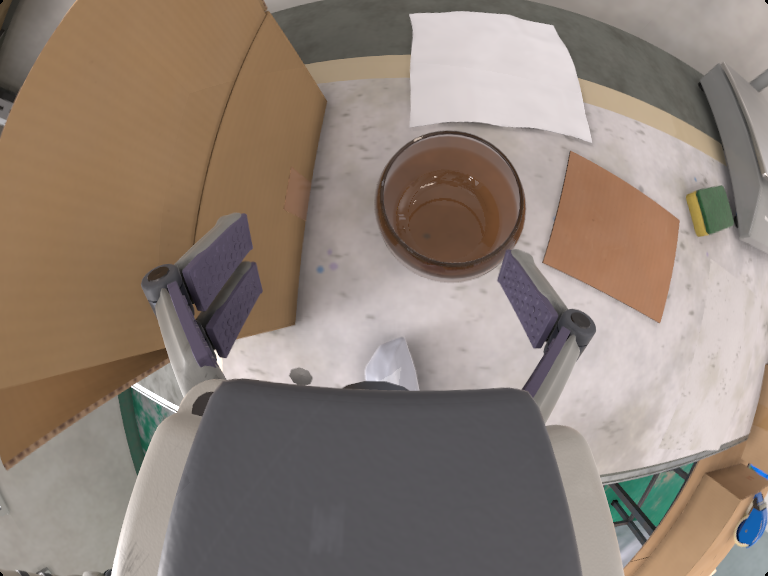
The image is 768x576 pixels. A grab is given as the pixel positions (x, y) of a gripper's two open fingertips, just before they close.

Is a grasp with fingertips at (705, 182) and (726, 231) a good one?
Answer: Yes

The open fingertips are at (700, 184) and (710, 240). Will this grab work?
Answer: Yes

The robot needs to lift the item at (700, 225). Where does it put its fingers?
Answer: [[698, 184], [714, 238]]

